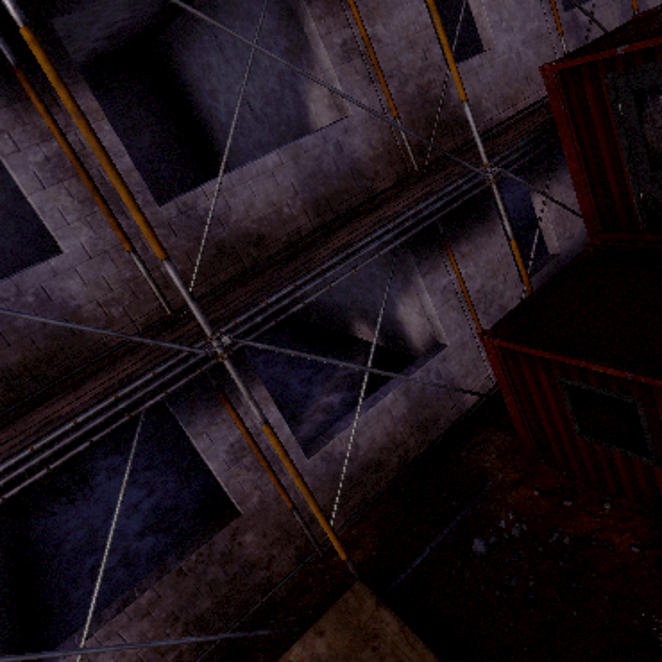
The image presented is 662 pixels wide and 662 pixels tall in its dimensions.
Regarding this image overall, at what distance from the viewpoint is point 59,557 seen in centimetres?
1154

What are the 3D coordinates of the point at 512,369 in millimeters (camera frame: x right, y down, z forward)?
(2302, 458, 6944)

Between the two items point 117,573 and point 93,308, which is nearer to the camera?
point 93,308

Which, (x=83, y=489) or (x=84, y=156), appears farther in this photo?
(x=83, y=489)

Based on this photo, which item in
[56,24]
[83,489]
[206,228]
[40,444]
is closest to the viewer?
[40,444]

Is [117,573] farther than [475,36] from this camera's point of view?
No

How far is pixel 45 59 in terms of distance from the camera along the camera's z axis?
474cm

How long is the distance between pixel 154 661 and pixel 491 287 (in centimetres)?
710

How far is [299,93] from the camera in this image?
957 centimetres

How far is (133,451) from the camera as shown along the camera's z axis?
23.7 ft

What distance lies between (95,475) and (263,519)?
677 centimetres

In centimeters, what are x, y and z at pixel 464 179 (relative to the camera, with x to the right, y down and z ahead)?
(170, -192, 686)

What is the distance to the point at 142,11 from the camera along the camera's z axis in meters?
10.1

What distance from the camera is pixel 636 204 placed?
22.6 ft

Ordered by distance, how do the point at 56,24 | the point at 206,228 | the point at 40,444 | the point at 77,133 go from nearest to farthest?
the point at 40,444
the point at 77,133
the point at 206,228
the point at 56,24

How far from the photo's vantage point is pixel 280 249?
24.8 feet

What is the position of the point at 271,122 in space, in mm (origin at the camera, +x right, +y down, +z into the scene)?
(-1080, -4074, 11060)

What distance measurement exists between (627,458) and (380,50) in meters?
6.36

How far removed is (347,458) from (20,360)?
429cm

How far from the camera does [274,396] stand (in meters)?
13.1

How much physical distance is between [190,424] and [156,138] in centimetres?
928

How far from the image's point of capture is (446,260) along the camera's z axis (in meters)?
9.13

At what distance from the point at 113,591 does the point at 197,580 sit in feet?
8.38
